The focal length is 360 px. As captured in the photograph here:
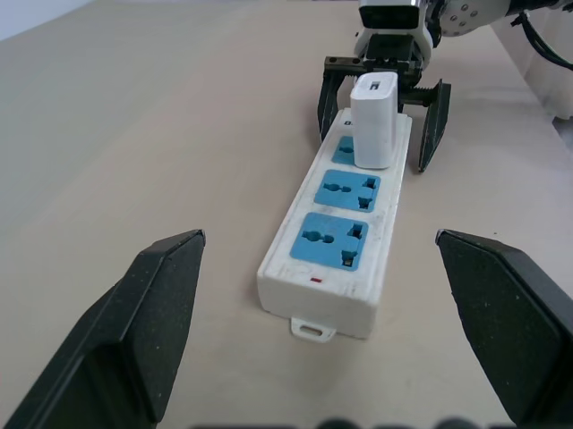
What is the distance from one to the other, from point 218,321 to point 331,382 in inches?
2.44

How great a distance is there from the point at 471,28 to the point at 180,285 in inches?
13.58

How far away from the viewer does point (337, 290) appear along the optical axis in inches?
6.06

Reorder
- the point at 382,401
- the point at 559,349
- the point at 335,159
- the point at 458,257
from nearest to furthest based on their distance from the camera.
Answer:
the point at 559,349, the point at 458,257, the point at 382,401, the point at 335,159

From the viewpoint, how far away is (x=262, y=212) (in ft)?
0.74

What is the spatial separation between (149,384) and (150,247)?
31 mm

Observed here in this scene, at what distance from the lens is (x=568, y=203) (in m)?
0.23

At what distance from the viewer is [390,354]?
0.16m

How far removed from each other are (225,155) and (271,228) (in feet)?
0.31

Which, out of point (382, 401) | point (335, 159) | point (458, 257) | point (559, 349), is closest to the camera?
point (559, 349)

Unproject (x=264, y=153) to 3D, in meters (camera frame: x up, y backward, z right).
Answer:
(0.050, -0.281, -0.017)

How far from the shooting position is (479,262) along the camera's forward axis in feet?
0.27

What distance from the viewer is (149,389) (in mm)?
66

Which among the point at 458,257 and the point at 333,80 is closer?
the point at 458,257

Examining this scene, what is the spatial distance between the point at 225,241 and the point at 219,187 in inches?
2.12

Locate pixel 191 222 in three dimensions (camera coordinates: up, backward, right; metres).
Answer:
(-0.004, -0.223, -0.060)

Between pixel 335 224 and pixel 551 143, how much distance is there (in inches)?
8.50

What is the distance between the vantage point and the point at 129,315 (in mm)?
60

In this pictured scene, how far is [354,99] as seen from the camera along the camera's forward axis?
19.1 cm

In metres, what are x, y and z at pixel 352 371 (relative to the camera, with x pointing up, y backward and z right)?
(-0.068, -0.152, 0.028)

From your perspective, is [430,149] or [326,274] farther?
[430,149]

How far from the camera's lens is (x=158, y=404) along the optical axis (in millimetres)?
68

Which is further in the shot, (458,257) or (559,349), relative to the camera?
(458,257)
